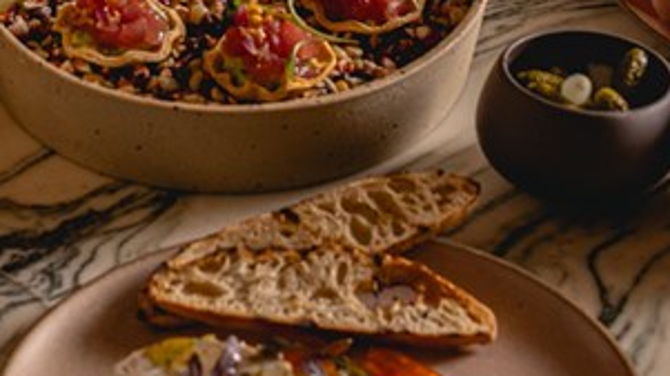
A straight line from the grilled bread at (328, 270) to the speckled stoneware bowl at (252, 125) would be 6.1 centimetres long.
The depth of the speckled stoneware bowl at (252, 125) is 99.2 centimetres.
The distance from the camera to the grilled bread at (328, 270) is 95.3 centimetres.
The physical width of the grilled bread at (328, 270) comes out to 4.1 centimetres.
